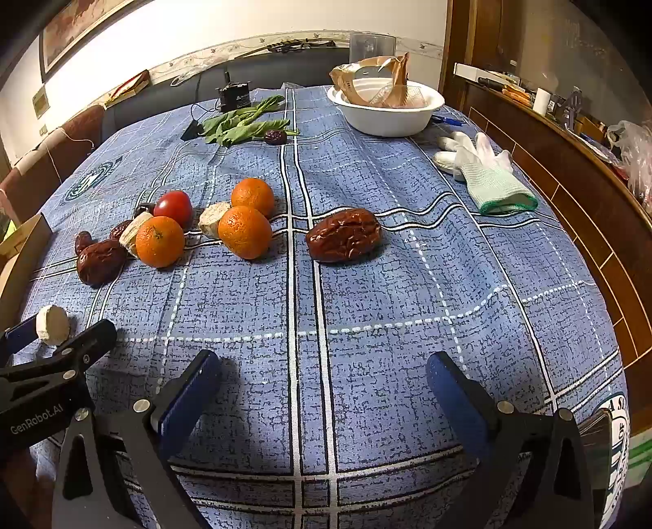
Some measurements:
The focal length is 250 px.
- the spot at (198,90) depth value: 89.4 centimetres
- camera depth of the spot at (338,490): 7.5 centimetres
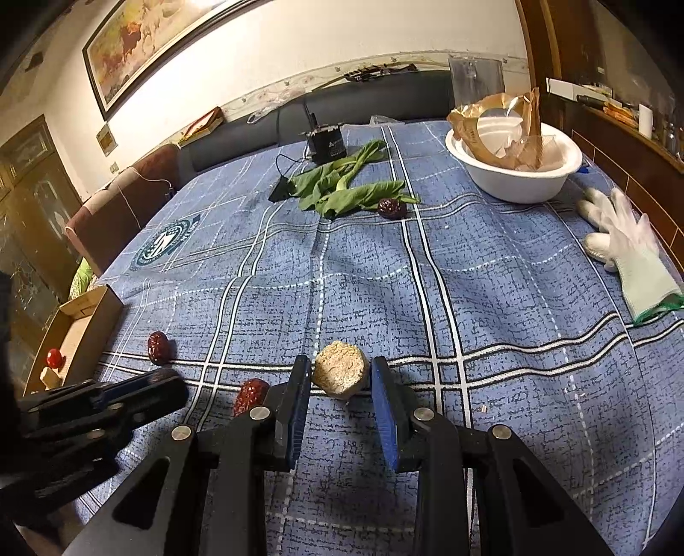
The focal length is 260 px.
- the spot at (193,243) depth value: 32.2 centimetres
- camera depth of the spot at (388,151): 36.2 centimetres
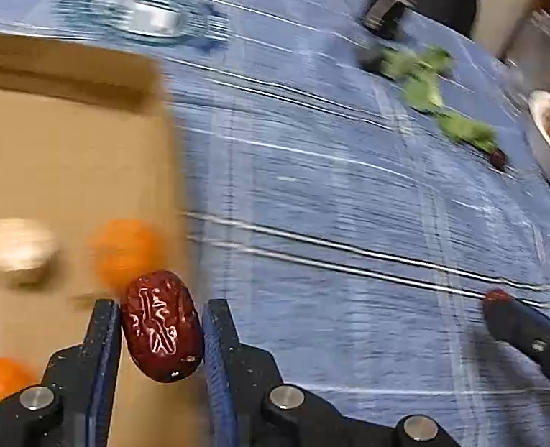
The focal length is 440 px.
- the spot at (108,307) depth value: 11.0 centimetres
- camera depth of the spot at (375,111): 38.5 centimetres
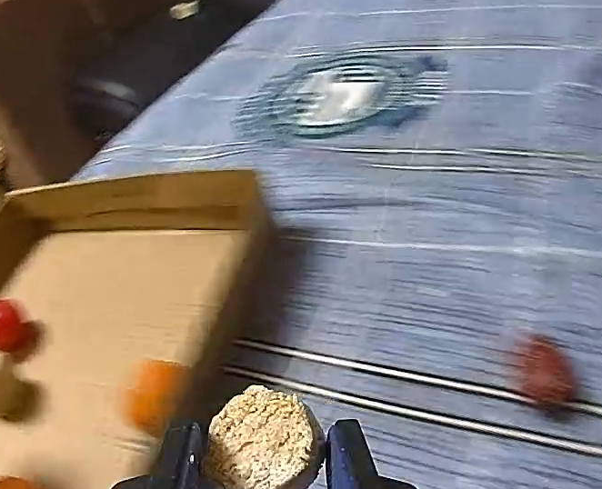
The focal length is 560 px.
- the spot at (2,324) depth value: 27.7 centimetres
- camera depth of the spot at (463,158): 30.8 centimetres
